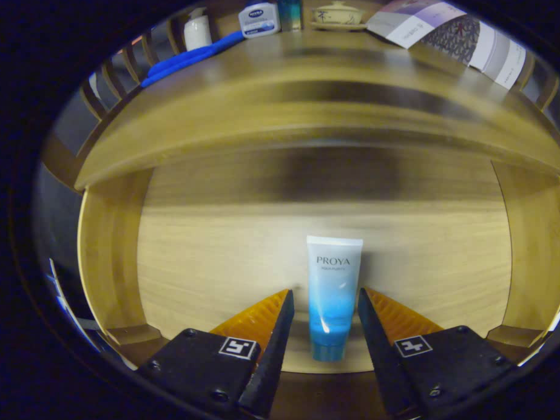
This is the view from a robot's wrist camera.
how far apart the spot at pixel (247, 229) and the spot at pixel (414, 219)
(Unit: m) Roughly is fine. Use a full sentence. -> Taking depth into account, the spot at pixel (247, 229) and the spot at pixel (414, 219) are 0.15 meters apart.
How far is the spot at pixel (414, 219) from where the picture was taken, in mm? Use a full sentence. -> Relative to the camera, the spot at pixel (414, 219) sits at a depth of 136 millimeters.
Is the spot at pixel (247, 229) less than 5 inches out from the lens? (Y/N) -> N
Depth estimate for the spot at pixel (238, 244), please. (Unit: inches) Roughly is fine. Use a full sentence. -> The camera is separated from the spot at pixel (238, 244) by 7 inches.
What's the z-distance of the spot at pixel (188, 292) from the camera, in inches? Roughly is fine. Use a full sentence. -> The z-distance from the camera to the spot at pixel (188, 292) is 7 inches.
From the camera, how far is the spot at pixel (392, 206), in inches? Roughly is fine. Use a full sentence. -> The distance from the camera to the spot at pixel (392, 206) is 6 inches.
